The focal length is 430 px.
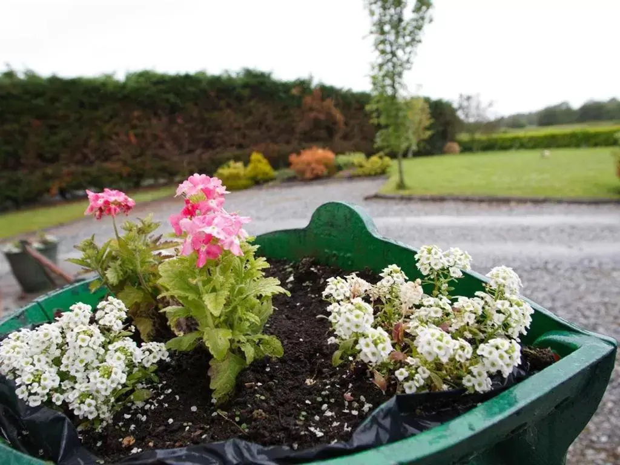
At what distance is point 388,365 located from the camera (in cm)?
114

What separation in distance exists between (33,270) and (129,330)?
14.2 feet

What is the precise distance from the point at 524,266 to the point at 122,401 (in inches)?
185

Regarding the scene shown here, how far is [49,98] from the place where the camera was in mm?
11227

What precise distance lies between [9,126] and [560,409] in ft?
42.9

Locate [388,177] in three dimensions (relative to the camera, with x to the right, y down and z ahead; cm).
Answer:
(238, -168, 1303)

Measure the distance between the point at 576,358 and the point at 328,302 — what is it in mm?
1039

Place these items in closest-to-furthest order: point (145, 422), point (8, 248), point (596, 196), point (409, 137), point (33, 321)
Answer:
point (145, 422)
point (33, 321)
point (8, 248)
point (596, 196)
point (409, 137)

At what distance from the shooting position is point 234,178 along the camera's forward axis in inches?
478

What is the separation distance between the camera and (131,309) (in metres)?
1.71

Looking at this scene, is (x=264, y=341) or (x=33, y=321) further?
(x=33, y=321)

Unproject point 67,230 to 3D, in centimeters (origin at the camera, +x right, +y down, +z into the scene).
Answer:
(-469, -4, 830)

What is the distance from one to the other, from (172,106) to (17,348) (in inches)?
515

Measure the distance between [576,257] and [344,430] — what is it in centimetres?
504

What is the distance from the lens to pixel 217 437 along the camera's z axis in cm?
114

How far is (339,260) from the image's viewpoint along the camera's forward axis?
205 centimetres

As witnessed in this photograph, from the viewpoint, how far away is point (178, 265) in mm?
1282

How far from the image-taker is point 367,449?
864 millimetres

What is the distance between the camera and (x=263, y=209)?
8859 mm

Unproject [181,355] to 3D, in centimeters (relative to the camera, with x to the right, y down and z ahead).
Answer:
(-47, 45, 156)

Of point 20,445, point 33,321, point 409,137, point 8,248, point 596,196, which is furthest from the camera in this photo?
point 409,137

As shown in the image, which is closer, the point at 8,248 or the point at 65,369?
the point at 65,369

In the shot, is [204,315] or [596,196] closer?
[204,315]
